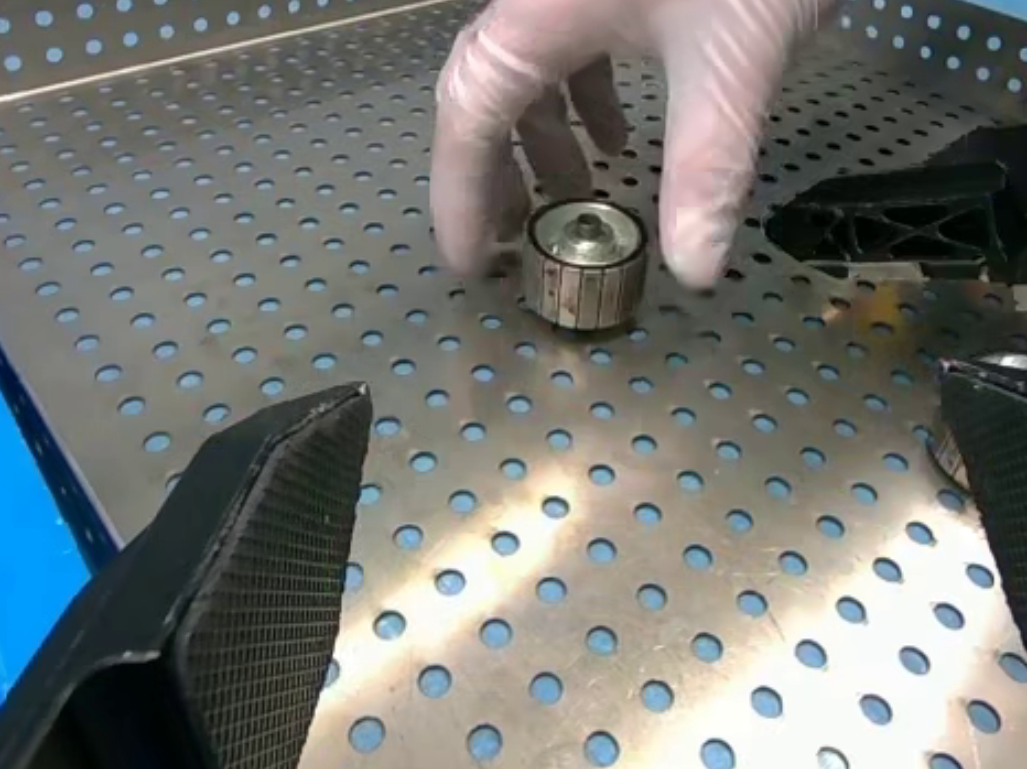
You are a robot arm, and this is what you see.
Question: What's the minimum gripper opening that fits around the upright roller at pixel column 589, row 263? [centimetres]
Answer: 3.4

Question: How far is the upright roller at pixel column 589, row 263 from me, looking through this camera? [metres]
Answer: 0.232

